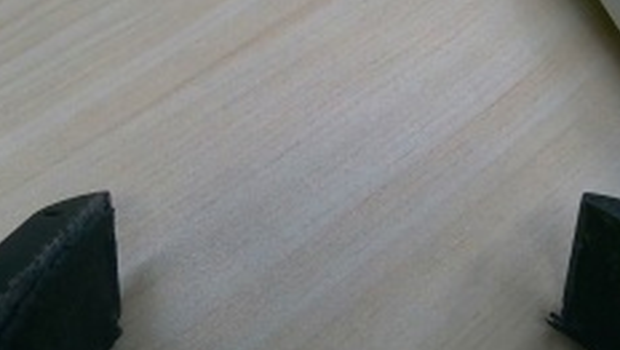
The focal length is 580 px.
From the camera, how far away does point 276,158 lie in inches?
4.69

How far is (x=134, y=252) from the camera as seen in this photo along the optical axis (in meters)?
0.11

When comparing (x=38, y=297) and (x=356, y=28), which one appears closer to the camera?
(x=38, y=297)

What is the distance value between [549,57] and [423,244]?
57 mm

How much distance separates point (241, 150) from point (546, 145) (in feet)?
0.21

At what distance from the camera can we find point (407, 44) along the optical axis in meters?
0.14

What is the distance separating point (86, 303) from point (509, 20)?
0.11 metres

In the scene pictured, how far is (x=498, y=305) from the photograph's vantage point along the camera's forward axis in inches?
4.16

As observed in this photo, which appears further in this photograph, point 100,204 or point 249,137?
point 249,137

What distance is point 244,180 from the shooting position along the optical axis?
11.6 cm

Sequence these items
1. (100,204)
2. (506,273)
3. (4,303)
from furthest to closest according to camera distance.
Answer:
(506,273) → (100,204) → (4,303)

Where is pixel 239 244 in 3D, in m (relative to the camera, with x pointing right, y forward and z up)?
(-0.014, 0.110, -0.013)

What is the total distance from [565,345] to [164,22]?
0.11 meters

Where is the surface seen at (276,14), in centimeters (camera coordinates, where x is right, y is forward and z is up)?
(-0.8, 13.9, 3.8)

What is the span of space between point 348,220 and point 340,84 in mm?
33

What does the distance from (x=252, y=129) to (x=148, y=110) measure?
0.02 meters

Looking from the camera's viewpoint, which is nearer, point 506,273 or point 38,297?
point 38,297

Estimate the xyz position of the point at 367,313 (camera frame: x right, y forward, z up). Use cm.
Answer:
(1.0, 10.4, -2.5)

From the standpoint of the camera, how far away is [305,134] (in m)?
0.12

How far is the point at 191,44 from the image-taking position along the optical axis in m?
0.13

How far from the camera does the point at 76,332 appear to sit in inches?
2.94

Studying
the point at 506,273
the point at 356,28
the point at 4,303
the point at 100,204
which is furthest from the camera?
the point at 356,28

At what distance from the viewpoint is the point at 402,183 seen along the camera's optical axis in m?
0.12
